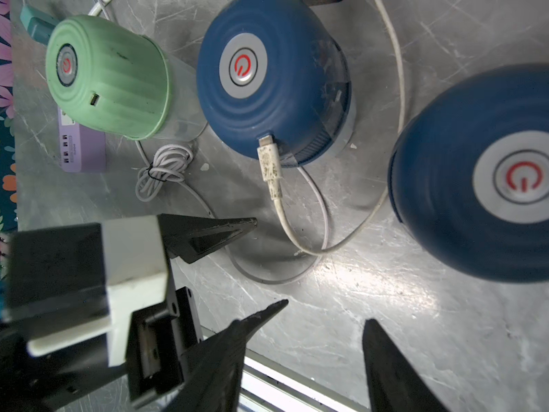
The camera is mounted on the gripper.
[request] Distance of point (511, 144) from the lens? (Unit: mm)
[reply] around 72 millimeters
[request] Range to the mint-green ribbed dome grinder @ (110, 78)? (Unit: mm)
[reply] around 186 millimeters
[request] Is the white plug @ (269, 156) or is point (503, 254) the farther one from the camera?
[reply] the white plug @ (269, 156)
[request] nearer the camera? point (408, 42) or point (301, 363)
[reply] point (408, 42)
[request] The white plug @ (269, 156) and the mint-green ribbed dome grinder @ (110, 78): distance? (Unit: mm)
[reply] around 154 millimeters
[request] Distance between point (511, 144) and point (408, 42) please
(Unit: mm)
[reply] around 147 millimeters
